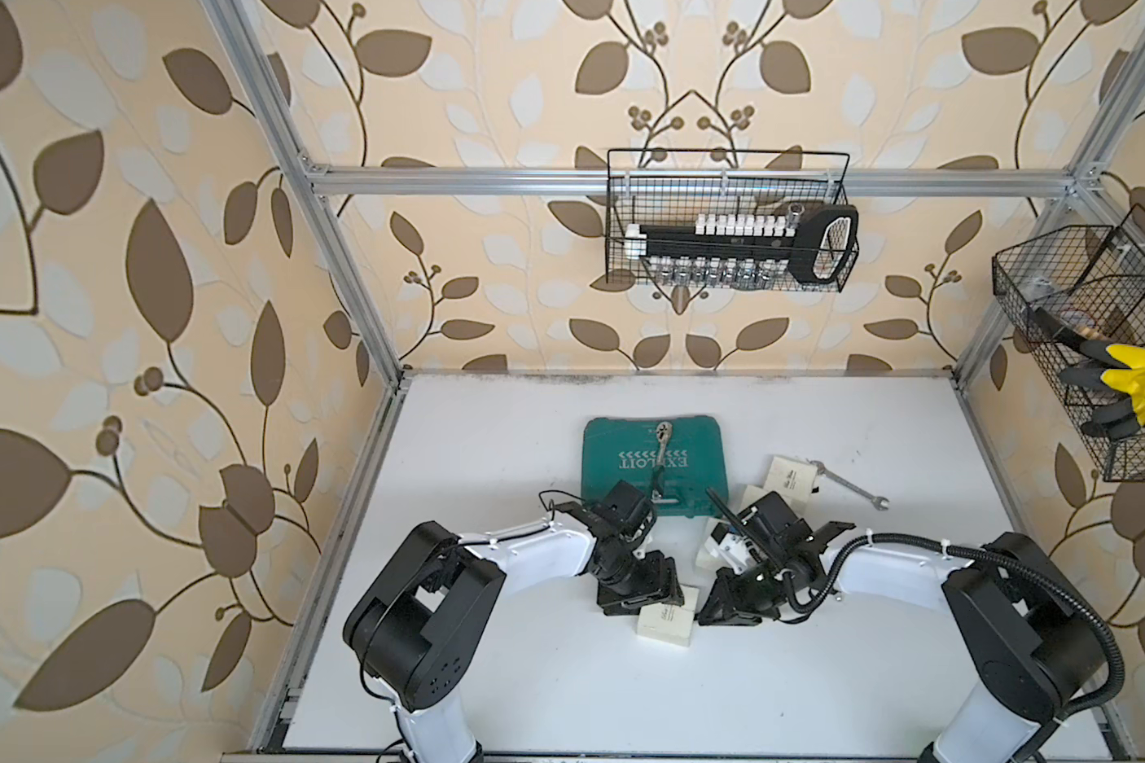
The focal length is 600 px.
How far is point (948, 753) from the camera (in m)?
0.639
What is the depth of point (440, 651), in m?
0.471
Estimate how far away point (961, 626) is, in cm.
50.0
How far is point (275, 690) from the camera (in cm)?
88.5
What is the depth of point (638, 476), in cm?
101.1
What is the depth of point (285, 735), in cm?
80.4
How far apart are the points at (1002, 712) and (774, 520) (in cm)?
30.8
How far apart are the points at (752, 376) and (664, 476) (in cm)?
35.4
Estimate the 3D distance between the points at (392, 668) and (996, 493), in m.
1.003
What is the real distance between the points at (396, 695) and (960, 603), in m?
0.462
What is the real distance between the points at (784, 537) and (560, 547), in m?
0.295
